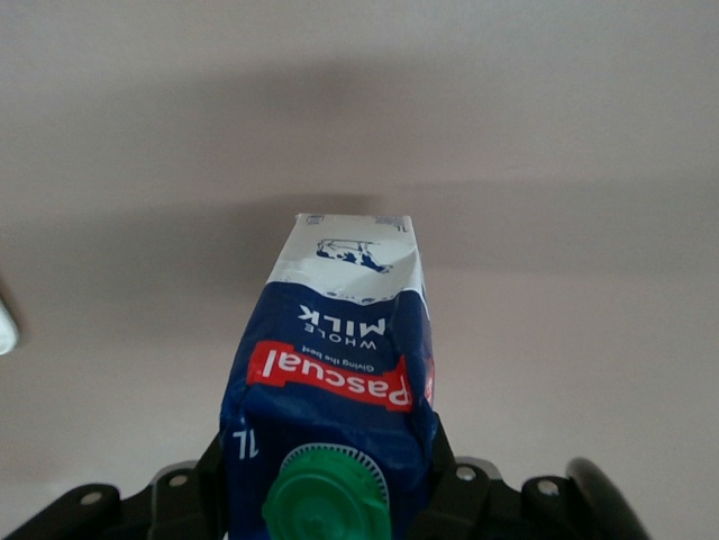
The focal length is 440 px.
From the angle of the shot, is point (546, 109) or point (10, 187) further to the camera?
point (10, 187)

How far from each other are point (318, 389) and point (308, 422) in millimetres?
12

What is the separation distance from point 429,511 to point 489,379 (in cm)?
38.1

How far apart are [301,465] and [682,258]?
38.8 cm

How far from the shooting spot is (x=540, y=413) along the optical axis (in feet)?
1.533

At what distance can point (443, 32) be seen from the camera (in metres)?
0.301

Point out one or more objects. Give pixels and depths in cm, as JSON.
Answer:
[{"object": "milk", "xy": [336, 360], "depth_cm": 14.0}]

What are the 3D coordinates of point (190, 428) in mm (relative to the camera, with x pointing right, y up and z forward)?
(-212, -192, 532)

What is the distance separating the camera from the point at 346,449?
11.4cm

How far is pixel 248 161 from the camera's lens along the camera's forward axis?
35.9 centimetres

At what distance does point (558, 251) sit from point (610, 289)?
6.4cm

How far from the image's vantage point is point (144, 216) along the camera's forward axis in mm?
393

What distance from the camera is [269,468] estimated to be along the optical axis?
11.8 cm

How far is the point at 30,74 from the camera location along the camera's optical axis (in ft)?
1.117

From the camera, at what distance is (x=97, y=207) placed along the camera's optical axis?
1.291 ft

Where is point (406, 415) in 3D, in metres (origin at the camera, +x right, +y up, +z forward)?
(0.012, -0.041, 0.122)

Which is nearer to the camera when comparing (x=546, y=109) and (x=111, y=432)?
(x=546, y=109)
